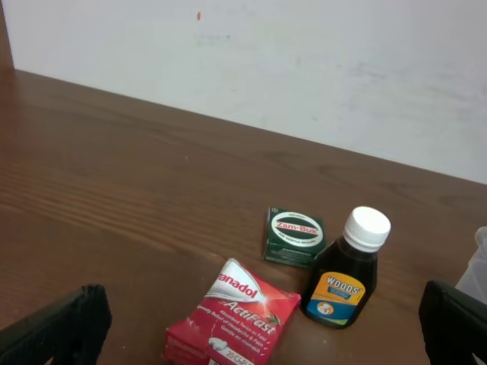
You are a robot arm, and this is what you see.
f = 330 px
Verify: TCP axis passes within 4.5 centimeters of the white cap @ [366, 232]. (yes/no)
no
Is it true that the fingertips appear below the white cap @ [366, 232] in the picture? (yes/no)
Yes.
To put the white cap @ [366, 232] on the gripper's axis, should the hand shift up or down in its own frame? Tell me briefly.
It's down in the gripper's frame.
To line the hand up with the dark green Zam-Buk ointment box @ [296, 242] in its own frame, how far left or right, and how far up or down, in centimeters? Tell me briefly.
Go 4.0 centimeters right and 12.7 centimeters down.
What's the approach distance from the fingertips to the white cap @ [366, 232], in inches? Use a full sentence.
The along-axis distance from the fingertips to the white cap @ [366, 232] works out to 4.8 inches.
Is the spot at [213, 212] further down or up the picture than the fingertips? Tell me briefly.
The spot at [213, 212] is further up in the picture.
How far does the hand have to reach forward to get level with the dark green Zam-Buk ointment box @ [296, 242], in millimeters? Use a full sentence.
In the gripper's forward direction, the gap from the tips to the dark green Zam-Buk ointment box @ [296, 242] measures 201 millimeters.
